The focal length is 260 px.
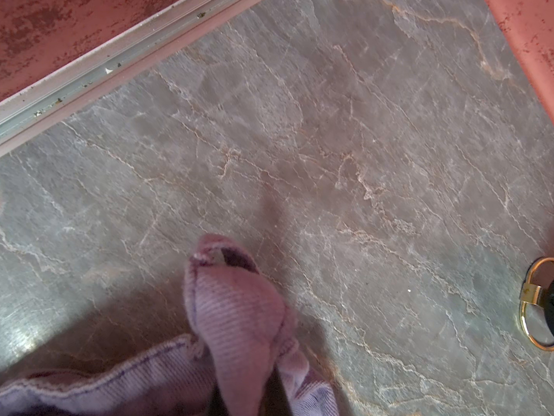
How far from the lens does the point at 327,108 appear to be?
0.206 m

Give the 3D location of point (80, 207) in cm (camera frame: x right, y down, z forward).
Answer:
(-12.0, 0.0, 14.6)

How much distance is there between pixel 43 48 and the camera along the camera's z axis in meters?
0.167

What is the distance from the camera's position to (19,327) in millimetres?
132

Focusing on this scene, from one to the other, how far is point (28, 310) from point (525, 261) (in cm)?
38.3

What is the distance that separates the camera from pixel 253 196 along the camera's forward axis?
18.2 cm

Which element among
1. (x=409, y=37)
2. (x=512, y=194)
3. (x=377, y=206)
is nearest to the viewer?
(x=377, y=206)

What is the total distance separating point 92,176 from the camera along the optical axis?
0.149m

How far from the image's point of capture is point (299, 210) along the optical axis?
0.632 feet

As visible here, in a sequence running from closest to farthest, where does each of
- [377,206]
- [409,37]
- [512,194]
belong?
[377,206], [409,37], [512,194]

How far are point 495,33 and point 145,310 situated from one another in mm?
367

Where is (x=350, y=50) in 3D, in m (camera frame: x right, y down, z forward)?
(0.057, -0.116, 0.216)

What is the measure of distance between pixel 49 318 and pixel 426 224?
27.2 centimetres

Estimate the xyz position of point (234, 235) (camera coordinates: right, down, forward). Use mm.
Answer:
(-30, 18, 176)

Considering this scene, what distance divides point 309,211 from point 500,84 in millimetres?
218

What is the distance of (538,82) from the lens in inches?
11.47

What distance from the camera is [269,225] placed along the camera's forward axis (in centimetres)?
18.4

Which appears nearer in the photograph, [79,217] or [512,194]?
[79,217]

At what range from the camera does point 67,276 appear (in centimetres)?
14.1

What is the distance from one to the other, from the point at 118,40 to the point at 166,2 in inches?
2.05

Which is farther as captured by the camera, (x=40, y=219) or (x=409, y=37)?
(x=409, y=37)

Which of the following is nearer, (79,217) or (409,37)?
(79,217)

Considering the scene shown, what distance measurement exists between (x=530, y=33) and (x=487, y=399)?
314 mm
